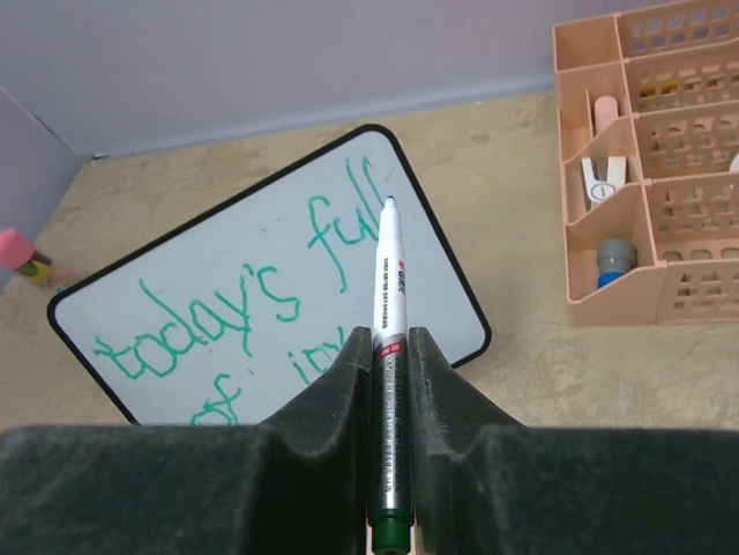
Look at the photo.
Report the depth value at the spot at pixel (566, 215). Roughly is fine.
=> 45 cm
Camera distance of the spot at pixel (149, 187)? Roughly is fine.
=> 79 cm
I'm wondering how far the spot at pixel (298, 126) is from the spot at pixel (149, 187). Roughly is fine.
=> 25 cm
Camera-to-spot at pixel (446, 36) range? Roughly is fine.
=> 61 cm
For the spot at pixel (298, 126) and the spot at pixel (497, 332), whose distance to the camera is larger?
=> the spot at pixel (298, 126)
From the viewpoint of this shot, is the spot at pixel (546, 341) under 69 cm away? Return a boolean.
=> true
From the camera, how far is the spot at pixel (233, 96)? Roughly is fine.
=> 75 cm
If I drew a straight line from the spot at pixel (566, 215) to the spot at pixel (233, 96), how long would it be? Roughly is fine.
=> 53 cm
